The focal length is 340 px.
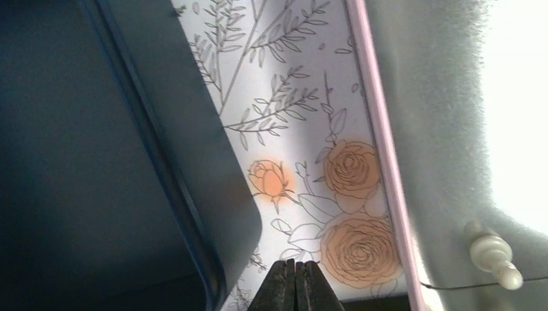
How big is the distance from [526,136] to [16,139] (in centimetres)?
24.9

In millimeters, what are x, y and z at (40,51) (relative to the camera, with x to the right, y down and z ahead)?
(-117, -52, 172)

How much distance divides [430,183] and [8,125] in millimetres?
219

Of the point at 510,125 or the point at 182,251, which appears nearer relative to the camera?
the point at 510,125

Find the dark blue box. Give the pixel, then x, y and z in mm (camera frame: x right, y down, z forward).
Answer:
(74, 150), at (-106, -3, 181)

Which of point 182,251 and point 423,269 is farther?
point 182,251

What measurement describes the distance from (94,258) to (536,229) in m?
0.218

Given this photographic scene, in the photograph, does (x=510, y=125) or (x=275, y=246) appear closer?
(x=510, y=125)

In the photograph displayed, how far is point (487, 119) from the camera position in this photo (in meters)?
0.127

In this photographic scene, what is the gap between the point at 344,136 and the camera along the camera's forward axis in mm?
149

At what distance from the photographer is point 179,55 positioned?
14.2 cm

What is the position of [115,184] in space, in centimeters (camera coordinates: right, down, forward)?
(-8.3, 1.5, 17.9)

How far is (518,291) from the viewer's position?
0.134m

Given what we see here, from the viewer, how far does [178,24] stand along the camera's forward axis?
0.151 meters

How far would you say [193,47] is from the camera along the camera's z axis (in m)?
0.156

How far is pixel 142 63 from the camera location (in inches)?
4.45

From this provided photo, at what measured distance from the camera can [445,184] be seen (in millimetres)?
136

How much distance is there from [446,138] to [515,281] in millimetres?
57
